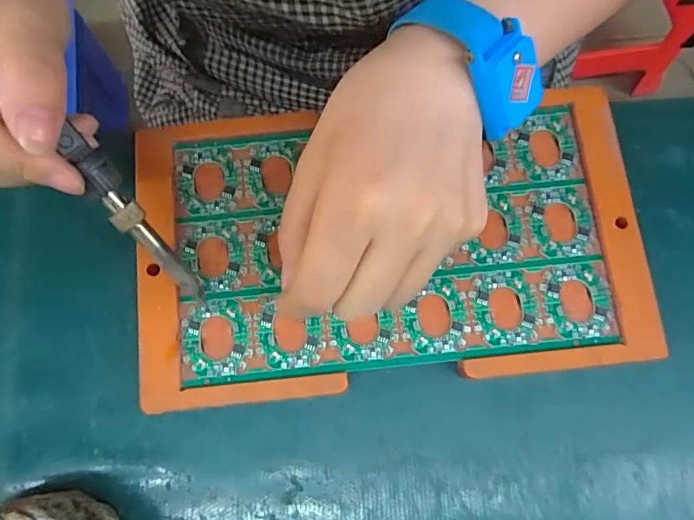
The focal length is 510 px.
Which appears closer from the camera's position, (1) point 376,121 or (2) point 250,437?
(1) point 376,121

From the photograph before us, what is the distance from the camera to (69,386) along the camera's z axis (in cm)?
23.8

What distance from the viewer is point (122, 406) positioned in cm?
23.6

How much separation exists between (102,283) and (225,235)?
6.7 centimetres

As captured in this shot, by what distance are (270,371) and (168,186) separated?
0.104 metres

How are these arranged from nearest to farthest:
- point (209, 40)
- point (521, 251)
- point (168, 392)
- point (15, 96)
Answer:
point (15, 96) < point (168, 392) < point (521, 251) < point (209, 40)

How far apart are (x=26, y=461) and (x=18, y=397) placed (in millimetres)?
30

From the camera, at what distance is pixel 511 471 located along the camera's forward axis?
235 mm

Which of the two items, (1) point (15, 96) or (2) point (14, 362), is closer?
(1) point (15, 96)

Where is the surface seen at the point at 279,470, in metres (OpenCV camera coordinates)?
(-0.031, 0.098, 0.234)

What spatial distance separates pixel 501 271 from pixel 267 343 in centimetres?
11.7

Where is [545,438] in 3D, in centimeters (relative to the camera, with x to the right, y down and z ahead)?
(9.3, 8.4, 23.9)

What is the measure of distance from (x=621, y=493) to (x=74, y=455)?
25.3cm

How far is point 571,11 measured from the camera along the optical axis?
0.805ft

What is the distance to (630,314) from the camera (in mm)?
238

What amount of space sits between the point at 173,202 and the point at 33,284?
0.082 meters

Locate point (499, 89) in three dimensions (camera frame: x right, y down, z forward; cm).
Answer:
(5.8, -6.5, 19.4)

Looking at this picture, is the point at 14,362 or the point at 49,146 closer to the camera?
the point at 49,146

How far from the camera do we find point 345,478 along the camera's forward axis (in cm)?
23.4

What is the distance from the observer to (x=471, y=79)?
0.197 m

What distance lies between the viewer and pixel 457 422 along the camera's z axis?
0.241 meters

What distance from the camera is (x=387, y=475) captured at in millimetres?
234

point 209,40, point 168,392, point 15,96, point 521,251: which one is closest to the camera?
point 15,96
